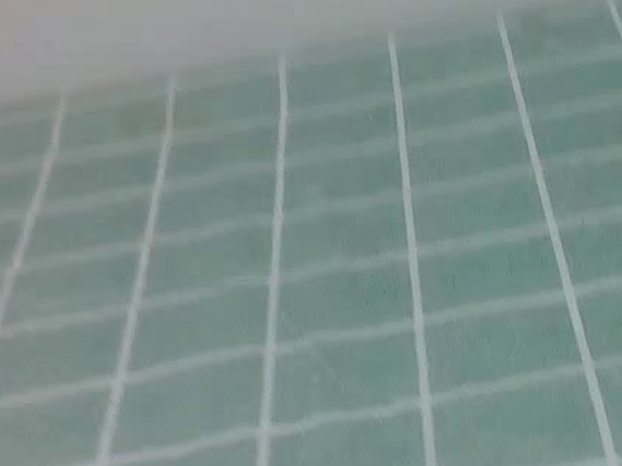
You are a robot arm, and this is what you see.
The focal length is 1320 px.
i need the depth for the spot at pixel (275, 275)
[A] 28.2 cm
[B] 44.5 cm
B
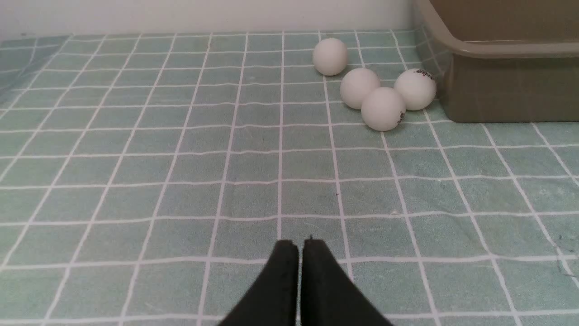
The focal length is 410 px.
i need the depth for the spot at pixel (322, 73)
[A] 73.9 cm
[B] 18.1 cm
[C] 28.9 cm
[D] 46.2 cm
D
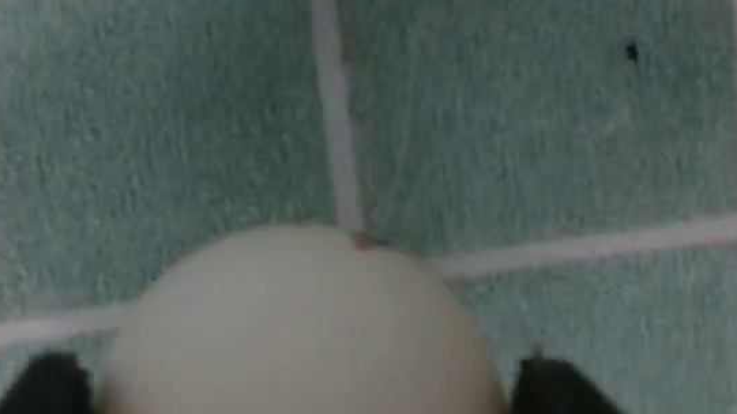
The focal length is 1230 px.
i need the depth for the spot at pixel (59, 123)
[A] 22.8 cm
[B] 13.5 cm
B
